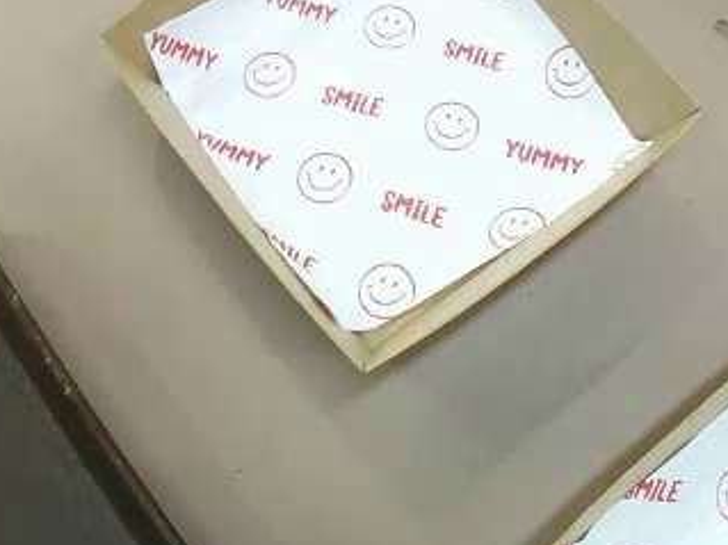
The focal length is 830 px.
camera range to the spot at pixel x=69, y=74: 28.3 centimeters
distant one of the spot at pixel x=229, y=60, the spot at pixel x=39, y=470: the spot at pixel x=229, y=60
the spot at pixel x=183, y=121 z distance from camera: 27.4 centimeters
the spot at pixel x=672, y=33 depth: 27.6 centimeters
